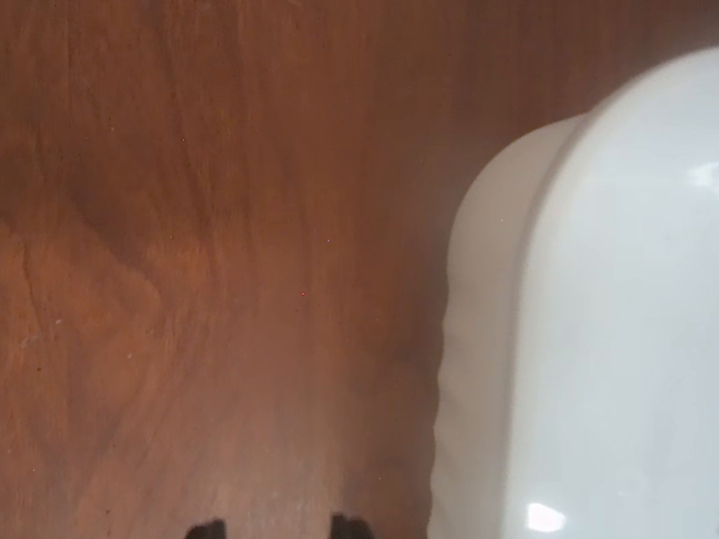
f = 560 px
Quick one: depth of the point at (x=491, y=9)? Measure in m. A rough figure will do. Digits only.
0.17
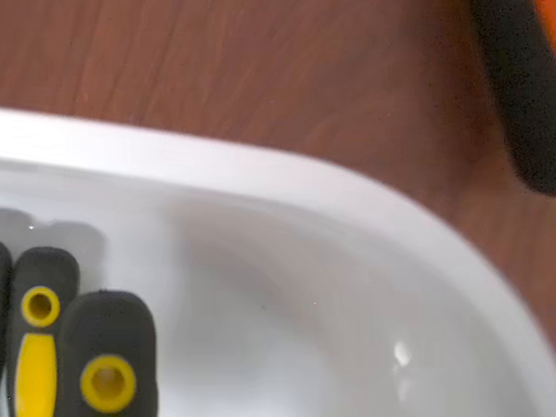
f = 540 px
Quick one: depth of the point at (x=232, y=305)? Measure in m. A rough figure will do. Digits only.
0.13
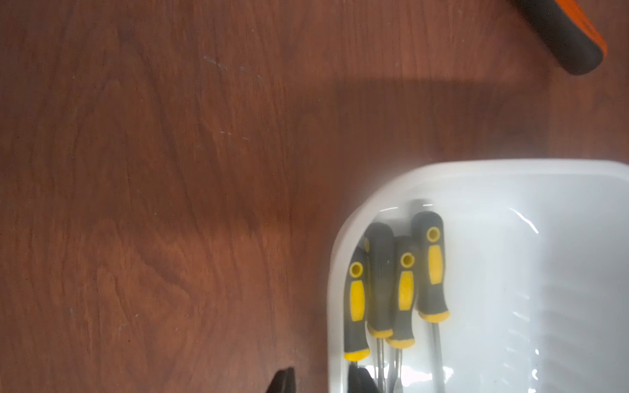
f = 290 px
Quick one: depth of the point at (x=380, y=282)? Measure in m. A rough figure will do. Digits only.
0.16
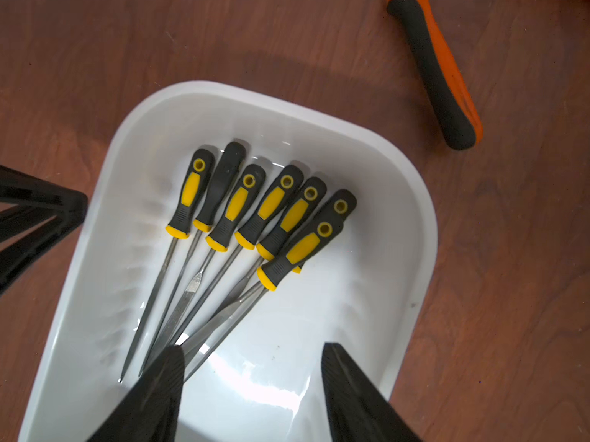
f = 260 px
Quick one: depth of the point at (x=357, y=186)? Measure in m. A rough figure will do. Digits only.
0.17
